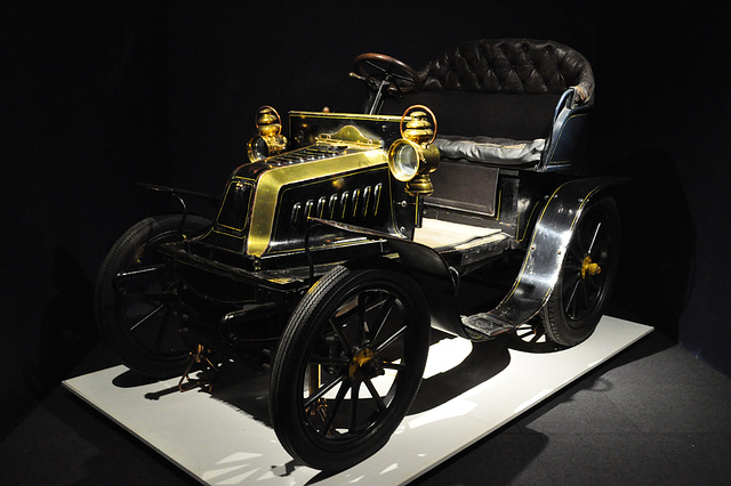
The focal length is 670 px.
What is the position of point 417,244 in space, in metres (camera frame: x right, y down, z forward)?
(0.19, 0.01, 2.48)

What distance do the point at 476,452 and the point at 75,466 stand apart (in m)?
1.54

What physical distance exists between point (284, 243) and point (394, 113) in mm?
2121

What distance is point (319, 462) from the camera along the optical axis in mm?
2314

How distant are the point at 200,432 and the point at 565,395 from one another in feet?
5.61

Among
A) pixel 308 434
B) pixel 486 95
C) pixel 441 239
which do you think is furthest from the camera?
pixel 486 95

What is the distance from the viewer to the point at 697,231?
3.77 metres

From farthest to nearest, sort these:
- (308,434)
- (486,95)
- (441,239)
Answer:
(486,95) > (441,239) > (308,434)

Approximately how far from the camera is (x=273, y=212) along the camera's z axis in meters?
2.57

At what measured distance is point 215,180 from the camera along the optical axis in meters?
4.52

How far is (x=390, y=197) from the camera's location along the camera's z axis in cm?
289

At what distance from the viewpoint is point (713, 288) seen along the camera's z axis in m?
3.62

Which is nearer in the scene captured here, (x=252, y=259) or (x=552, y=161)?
(x=252, y=259)

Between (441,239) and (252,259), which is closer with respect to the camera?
(252,259)

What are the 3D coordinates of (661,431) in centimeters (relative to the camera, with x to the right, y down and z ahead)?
(128, 82, 288)

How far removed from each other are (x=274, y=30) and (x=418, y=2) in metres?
1.01

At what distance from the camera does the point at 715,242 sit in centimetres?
362

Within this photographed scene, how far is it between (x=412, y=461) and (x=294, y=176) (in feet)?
3.86

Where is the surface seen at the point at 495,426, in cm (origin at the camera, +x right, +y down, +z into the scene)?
(53, 76, 275)

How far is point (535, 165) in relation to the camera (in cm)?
345

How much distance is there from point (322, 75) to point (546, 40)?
149cm

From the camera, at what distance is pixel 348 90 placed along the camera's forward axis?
4.67 metres

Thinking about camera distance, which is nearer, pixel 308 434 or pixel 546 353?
pixel 308 434
